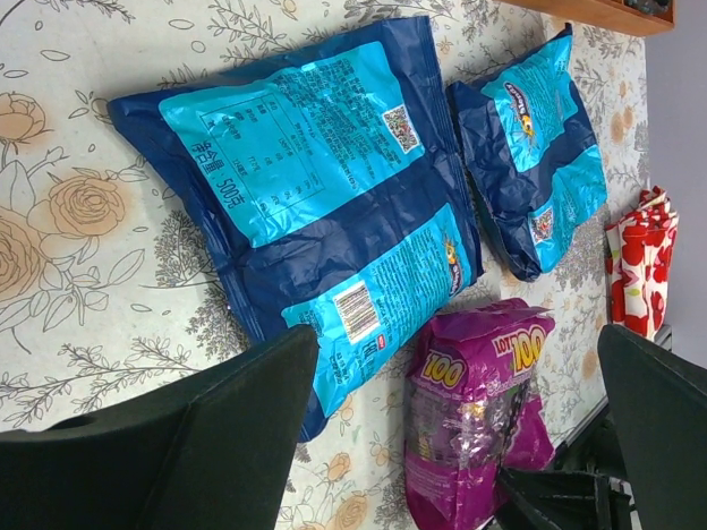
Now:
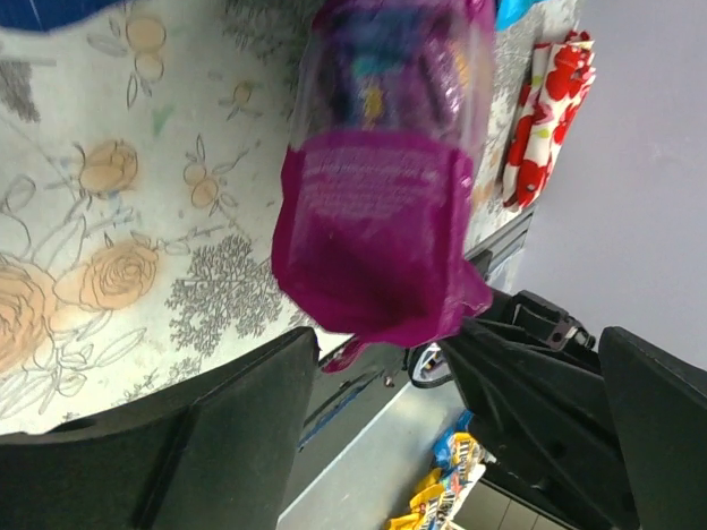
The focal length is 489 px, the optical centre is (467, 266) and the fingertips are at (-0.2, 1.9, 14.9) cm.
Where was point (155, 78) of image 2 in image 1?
[350, 417]
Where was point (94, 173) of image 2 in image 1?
[333, 471]
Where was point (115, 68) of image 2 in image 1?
[334, 423]
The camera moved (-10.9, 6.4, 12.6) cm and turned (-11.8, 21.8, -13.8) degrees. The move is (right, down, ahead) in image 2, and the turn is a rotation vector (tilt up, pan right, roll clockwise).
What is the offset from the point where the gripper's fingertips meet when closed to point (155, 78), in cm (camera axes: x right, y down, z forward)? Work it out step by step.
Match in image 1: (350, 417)
Lens distortion: small
Without the rotation = (350, 417) rotated by (11.8, -21.8, 13.8) degrees = (104, 269)
Parallax in y = 269 - 78 = 191 px
Pixels from centre = 269 - 266 = 3 px
Depth = (focal length × move down - pixels from centre × move ahead) / parallax = (489 × 6.4 - 3 × 12.6) / 191 = (3129.6 - 37.8) / 191 = 3091.8 / 191 = 16.2 cm
Right of the camera ≈ -10.5 cm
Down from the camera ≈ -6.3 cm
Offset = (right, down, depth) - fingertips = (-10.5, -6.3, 16.2) - (-0.2, 1.9, 14.9) = (-10.3, -8.2, 1.3) cm
Between the fingers? no
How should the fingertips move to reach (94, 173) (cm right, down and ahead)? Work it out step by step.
Match in image 1: (333, 471)
Lens distortion: small
Without the rotation = (333, 471) rotated by (11.8, -21.8, 13.8) degrees = (71, 324)
Parallax in y = 324 - 173 = 151 px
Pixels from centre = 324 - 266 = 58 px
Depth = (focal length × move down - pixels from centre × move ahead) / parallax = (489 × 6.4 - 58 × 12.6) / 151 = (3129.6 - 730.8) / 151 = 2398.8 / 151 = 15.9 cm
Right of the camera ≈ -12.3 cm
Down from the camera ≈ -3.1 cm
Offset = (right, down, depth) - fingertips = (-12.3, -3.1, 15.9) - (-0.2, 1.9, 14.9) = (-12.1, -5.0, 1.0) cm
Between the fingers? no
